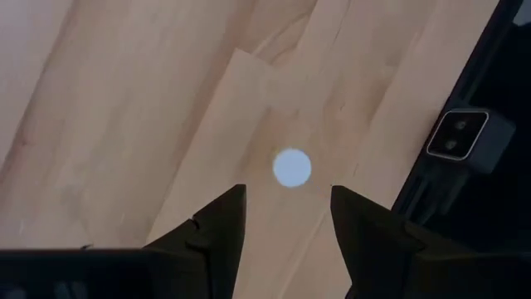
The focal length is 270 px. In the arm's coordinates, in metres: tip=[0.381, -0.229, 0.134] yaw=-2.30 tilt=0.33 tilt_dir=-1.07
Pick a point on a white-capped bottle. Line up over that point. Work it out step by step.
White-capped bottle: pixel (292, 169)
Spot straight below the gripper: (262, 167)
Gap right in the picture ≈ 0.014 m
Gap up in the picture ≈ 0.005 m
Picture right, in the arm's axes = (cos(yaw), sin(yaw)) = (cos(-2.30), sin(-2.30)) = (-0.666, -0.746)
Picture up, in the arm's axes = (-sin(yaw), cos(yaw)) = (0.746, -0.666)
Move = gap right × picture right + gap up × picture up = 0.014 × (-0.666, -0.746) + 0.005 × (0.746, -0.666) = (-0.006, -0.014) m
New position = tip + move = (0.381, -0.229) + (-0.006, -0.014) = (0.375, -0.243) m
Length of the move = √((-0.006)² + (-0.014)²) = 0.015 m
Already lined up (within 0.02 m)? 0.015 < 0.02, so yes
